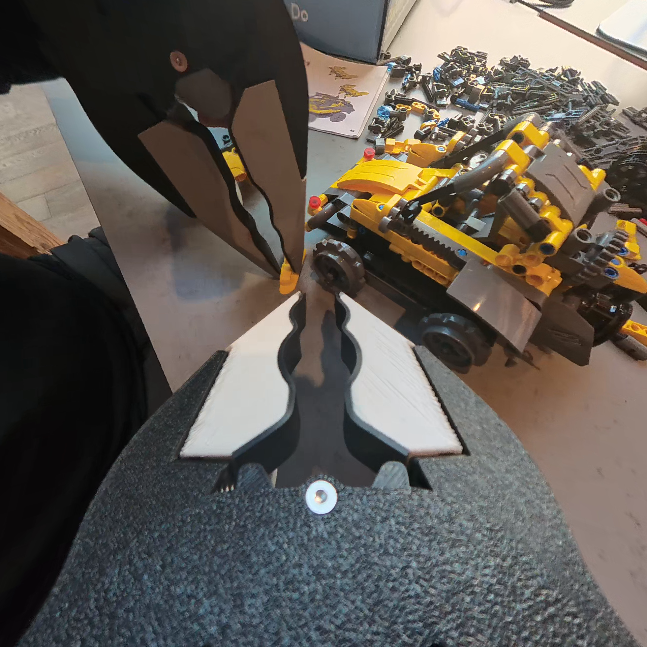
Question: Which is nearer in depth, the surface at (21, 298) or the surface at (220, 473)?
Answer: The surface at (220, 473), by the look of it.

Question: Work out how far the surface at (21, 298) is from the surface at (465, 263). Measure in inches.
Answer: Best guess: 11.3 inches.

Question: Assess if the surface at (465, 263) is at a larger distance from the camera than the surface at (503, 202).
Answer: Yes

Question: What's the distance from my viewpoint to the surface at (627, 294)? Measure in inches.
Answer: Depth: 5.1 inches.

